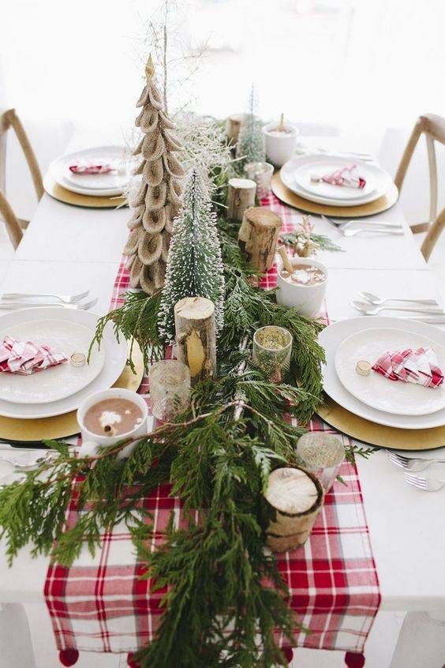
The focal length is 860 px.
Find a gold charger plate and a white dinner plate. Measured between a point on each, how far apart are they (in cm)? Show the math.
Gold charger plate: at (334, 209), depth ≈ 210.8 cm
White dinner plate: at (334, 163), depth ≈ 228.7 cm
Difference across the image ≈ 15.1 cm
Depth difference = 228.7 − 210.8 = 17.9 cm
Straight-line distance = √(difference across the image² + depth difference²) = √(15.1² + 17.9²) = 23.4 cm
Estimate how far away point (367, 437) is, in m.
1.513
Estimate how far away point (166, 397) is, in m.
1.499
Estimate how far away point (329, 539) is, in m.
1.393
